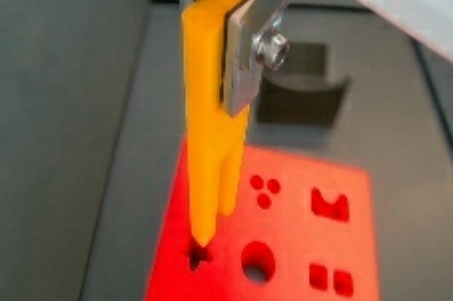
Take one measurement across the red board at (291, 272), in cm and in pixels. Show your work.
True size ≈ 23.2 cm
Edge pixels: (152, 272), (376, 272)
Size in pixels = 376 - 152 = 224 px
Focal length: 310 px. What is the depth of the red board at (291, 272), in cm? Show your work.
Distance = focal length * true size / size in pixels = 310 * 23.2 / 224 = 32.1 cm
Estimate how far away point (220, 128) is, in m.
0.157
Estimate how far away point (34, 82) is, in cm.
38.7
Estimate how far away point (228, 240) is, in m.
0.341
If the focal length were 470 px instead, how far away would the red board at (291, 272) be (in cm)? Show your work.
Distance = focal length * true size / size in pixels = 470 * 23.2 / 224 = 48.7 cm
